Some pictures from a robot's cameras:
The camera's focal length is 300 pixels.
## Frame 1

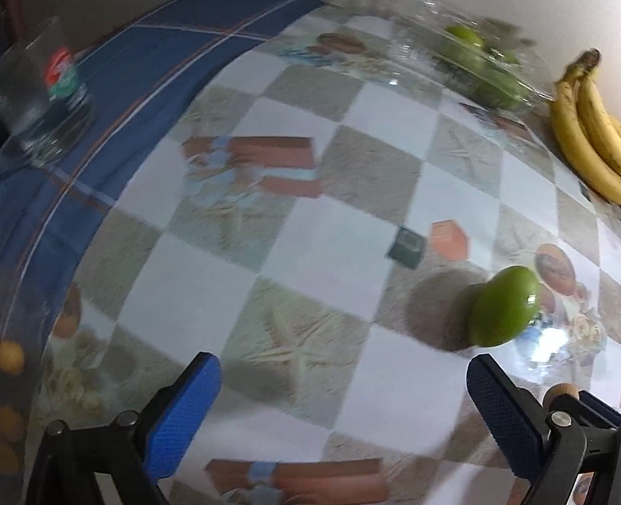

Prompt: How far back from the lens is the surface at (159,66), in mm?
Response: About 237 millimetres.

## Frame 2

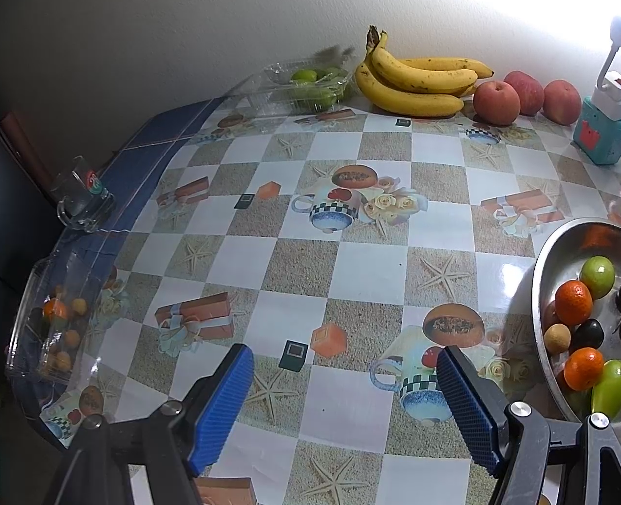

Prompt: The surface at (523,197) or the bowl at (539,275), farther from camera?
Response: The surface at (523,197).

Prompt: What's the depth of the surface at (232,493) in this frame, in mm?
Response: About 179 millimetres.

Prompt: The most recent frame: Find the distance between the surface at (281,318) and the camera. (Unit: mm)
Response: About 264 millimetres.

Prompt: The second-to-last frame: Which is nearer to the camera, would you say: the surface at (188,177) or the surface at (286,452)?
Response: The surface at (286,452).

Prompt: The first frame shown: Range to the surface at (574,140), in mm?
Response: About 209 millimetres.

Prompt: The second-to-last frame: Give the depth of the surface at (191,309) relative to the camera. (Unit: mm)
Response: About 152 millimetres.

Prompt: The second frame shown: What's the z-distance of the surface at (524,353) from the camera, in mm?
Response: About 192 millimetres.

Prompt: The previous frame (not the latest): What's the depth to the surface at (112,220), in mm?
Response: About 168 millimetres.

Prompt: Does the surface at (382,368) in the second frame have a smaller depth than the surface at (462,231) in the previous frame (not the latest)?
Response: No.

